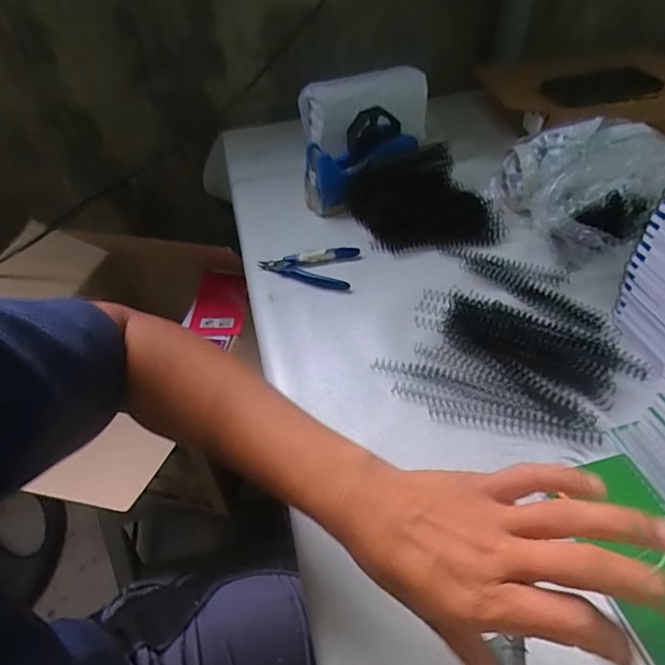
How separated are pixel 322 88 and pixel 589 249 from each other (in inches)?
17.14

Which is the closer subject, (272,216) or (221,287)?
(272,216)

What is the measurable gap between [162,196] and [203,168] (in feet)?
0.377

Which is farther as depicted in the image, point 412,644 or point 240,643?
point 240,643

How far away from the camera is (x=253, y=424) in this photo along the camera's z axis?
0.279m

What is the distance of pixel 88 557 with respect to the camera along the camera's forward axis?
1164mm

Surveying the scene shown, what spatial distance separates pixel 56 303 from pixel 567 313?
47.3 centimetres

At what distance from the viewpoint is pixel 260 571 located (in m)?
0.490

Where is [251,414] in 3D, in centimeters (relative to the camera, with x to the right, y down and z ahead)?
(-4.9, 4.9, 28.3)

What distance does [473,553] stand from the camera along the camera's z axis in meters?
0.229

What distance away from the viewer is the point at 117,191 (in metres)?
0.904

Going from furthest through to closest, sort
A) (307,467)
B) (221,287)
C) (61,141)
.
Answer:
(61,141), (221,287), (307,467)

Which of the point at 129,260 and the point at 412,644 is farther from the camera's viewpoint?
the point at 129,260

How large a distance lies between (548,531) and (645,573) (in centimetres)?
3.7

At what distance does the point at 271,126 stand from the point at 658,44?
83.2 cm

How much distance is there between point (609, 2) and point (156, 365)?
44.29 inches

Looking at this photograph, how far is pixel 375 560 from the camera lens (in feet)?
0.807

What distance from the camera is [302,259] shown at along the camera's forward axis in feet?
1.898

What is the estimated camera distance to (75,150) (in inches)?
36.07

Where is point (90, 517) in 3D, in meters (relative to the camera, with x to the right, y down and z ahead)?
(-0.610, 0.465, 1.166)

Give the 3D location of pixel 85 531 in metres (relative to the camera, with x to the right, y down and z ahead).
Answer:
(-0.627, 0.504, 1.172)

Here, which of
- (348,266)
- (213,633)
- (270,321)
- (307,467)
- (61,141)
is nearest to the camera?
(307,467)

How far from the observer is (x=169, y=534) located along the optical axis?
1067mm
